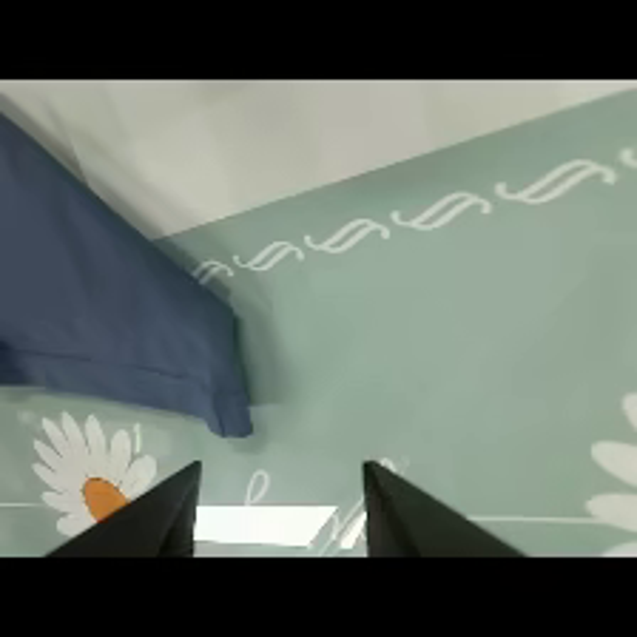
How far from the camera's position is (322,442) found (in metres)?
0.28

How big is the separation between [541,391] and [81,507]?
28.7 cm

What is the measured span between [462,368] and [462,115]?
87mm

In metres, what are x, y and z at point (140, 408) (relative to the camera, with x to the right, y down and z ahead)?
(-0.070, 0.028, 0.336)

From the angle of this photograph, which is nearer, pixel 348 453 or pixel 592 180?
pixel 592 180

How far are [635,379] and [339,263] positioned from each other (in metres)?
0.11

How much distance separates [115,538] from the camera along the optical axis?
138 millimetres

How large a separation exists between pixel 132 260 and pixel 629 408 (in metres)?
0.20

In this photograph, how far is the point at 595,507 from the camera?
234mm

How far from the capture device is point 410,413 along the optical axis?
257 millimetres

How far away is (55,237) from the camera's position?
294 millimetres

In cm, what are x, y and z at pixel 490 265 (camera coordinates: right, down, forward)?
(7.2, -2.9, 21.8)

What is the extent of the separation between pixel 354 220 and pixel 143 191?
98 mm

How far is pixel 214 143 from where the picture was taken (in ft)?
0.83

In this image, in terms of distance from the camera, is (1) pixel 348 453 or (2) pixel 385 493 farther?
(1) pixel 348 453

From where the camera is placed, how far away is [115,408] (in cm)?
34.7

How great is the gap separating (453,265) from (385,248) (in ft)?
0.08

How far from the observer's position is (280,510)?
31.6 centimetres

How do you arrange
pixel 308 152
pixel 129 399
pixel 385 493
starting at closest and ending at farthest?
pixel 385 493, pixel 308 152, pixel 129 399

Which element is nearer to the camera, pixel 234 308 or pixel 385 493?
pixel 385 493

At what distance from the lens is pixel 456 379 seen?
24.1cm

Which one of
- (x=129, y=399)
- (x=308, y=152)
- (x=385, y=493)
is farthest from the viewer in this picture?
(x=129, y=399)

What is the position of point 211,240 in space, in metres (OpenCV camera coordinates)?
(-0.027, -0.047, 0.271)
